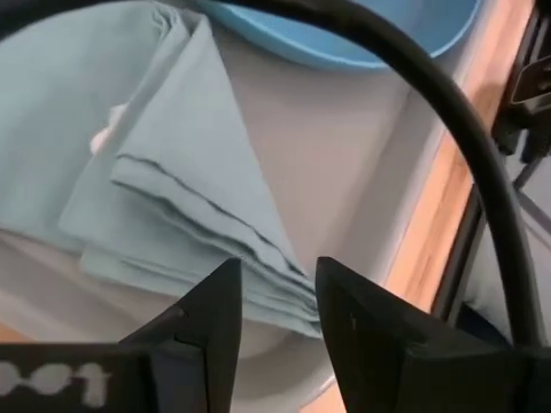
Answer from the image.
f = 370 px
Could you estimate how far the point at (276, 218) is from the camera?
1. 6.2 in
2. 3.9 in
1
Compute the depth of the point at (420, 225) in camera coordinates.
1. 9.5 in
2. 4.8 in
1
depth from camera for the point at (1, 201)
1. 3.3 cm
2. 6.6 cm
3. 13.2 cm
3
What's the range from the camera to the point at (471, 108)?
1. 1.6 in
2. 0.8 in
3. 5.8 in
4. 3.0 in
4
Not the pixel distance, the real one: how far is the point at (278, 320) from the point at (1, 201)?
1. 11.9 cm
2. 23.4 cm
1
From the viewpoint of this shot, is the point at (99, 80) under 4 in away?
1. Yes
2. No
2
